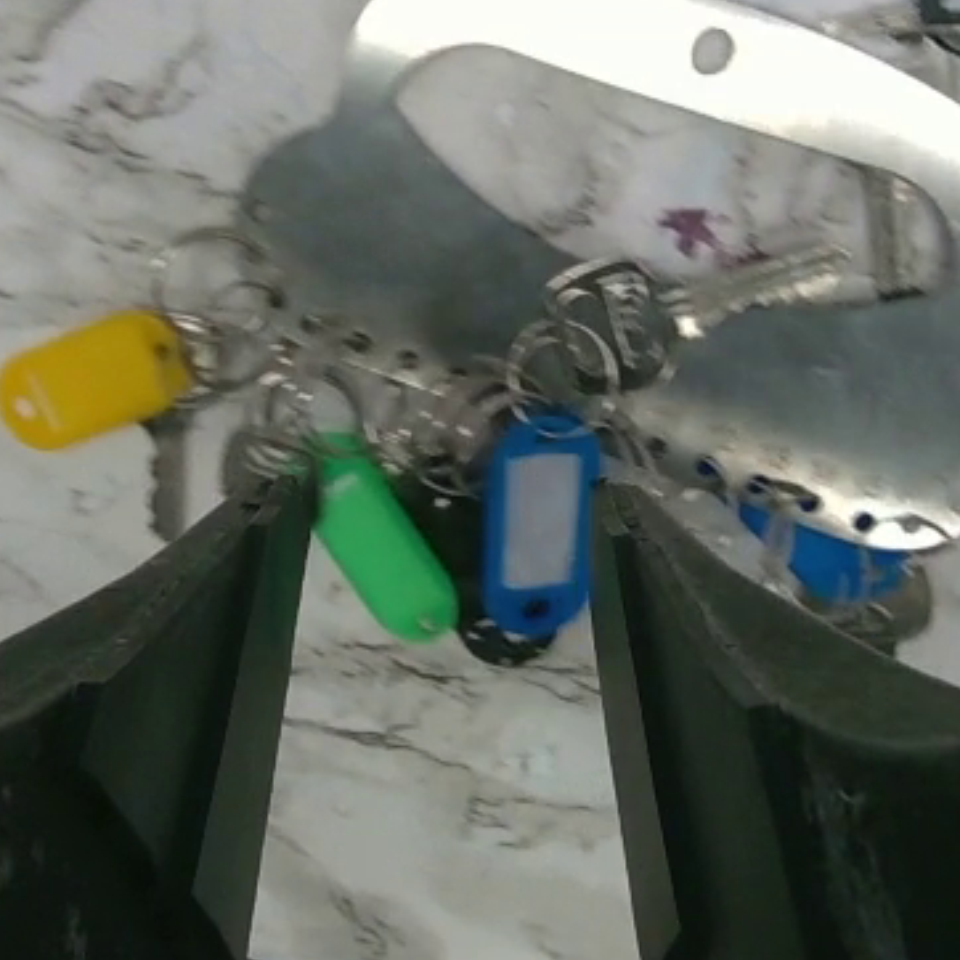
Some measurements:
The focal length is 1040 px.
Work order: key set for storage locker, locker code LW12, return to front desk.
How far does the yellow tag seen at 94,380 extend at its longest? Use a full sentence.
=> The span of the yellow tag seen at 94,380 along its longest direction is 4.2 cm.
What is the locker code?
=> The locker code is LW12.
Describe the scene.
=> Several keys with colourful plastic tags lie on and around a shiny metal plate with cut-outs and small holes. Everything rests on a white marble-patterned surface. The dark jaws of a gripper reach in from the bottom of the view.
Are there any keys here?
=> Yes, there are keys attached to metal rings.
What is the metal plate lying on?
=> The metal plate is lying on a white surface with a dark marble pattern.
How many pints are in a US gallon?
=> Eight pints
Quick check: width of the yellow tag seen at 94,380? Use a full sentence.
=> A gripper closing on the yellow tag seen at 94,380 needs an opening of about 2.1 cm.
